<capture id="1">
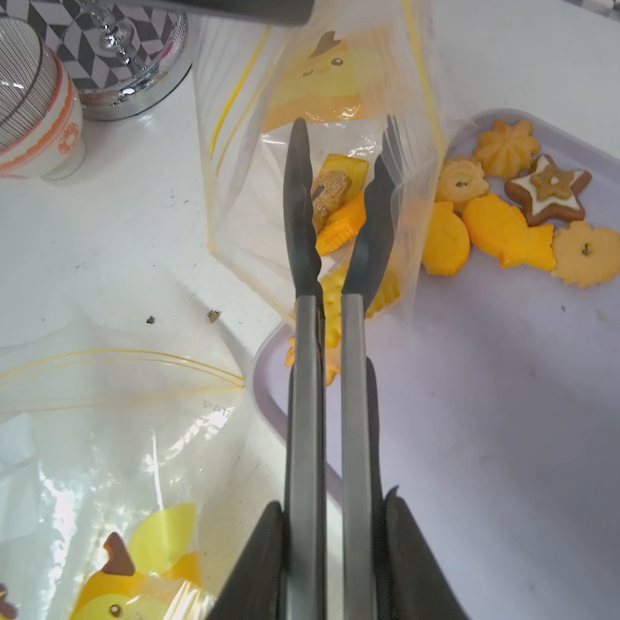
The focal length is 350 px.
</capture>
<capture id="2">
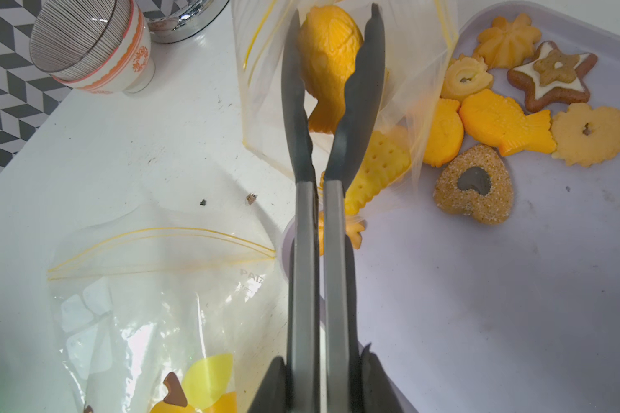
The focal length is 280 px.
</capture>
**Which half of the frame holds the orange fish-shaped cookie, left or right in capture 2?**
right

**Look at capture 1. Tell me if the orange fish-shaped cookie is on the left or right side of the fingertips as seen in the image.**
right

